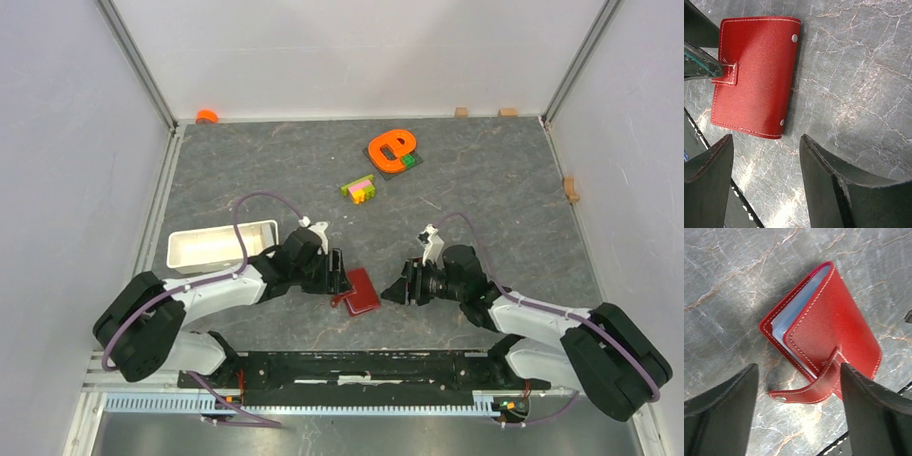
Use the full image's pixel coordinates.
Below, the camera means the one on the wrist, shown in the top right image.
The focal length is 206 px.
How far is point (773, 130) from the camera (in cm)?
18.2
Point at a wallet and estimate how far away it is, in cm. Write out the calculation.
Position in the image: (756, 76)
Edges: (744, 132), (762, 16)
Size in the image = √((762 - 744)² + (132 - 16)²) = 117 px
Real size ≈ 10.3 cm
Depth = focal length · real size / size in the image = 206 · 10.3 / 117 = 18.1 cm
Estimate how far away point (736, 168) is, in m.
0.252
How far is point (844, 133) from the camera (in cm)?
15.4
